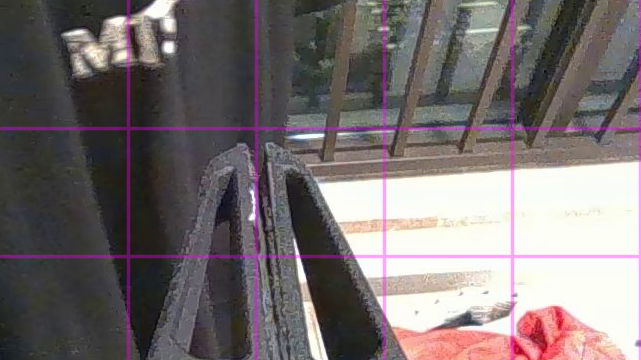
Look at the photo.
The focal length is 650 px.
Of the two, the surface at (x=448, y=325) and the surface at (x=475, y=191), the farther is the surface at (x=475, y=191).
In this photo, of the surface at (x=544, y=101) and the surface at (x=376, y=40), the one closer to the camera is the surface at (x=376, y=40).
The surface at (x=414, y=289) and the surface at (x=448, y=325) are 1.3 ft apart.
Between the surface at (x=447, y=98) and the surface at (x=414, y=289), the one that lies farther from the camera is the surface at (x=414, y=289).
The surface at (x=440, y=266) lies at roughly 4.5 ft from the camera.
